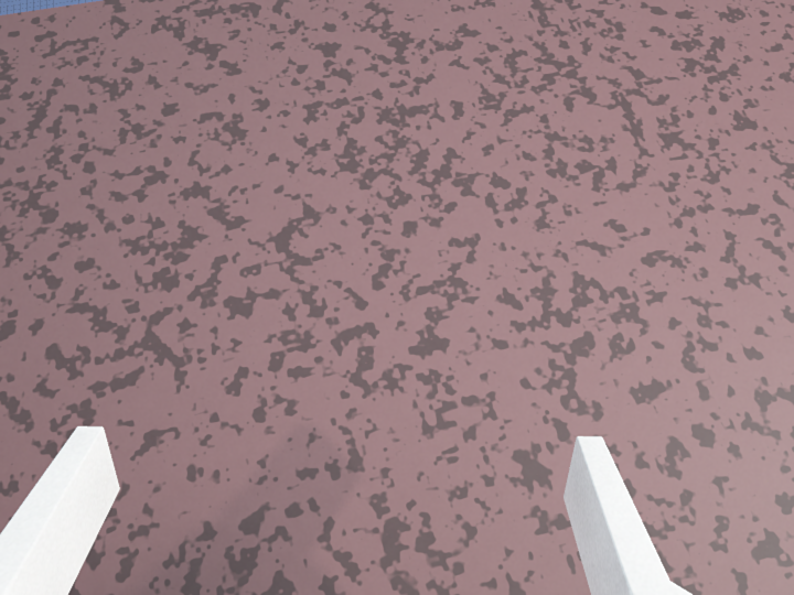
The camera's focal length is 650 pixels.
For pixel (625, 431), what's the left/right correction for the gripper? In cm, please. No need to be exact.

9 cm to the right

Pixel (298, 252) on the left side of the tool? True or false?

true

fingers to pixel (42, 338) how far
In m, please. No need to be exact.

0.14 m

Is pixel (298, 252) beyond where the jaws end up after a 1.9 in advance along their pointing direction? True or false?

true

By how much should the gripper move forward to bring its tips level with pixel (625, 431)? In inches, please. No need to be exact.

2 in

